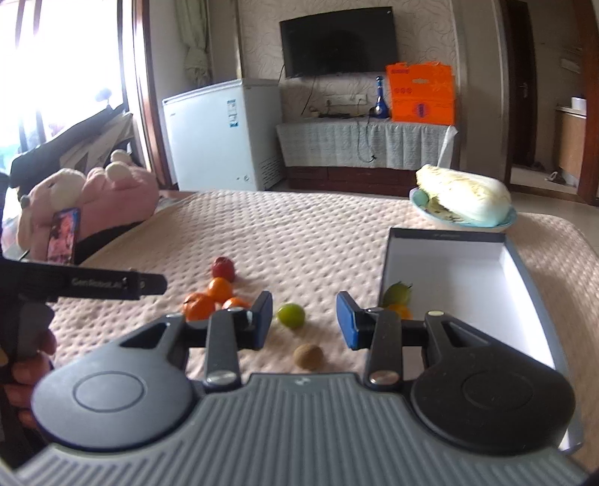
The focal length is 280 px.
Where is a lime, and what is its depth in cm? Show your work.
Pixel: (290, 315)
Edges: (278, 309), (305, 322)
Apparent span = sqrt((305 - 278)**2 + (322 - 309)**2) = 30 px
Real span ~ 3.0 cm
Distance = focal length * real span / apparent span = 280 * 3.0 / 30 = 28.0 cm
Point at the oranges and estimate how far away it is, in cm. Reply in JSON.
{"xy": [219, 290], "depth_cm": 31.0}
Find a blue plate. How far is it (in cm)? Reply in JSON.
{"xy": [444, 222], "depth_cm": 38.7}
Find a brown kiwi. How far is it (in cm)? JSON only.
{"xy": [308, 356], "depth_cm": 22.0}
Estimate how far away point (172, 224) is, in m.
0.552
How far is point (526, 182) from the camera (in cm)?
190.9
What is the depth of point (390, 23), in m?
1.531
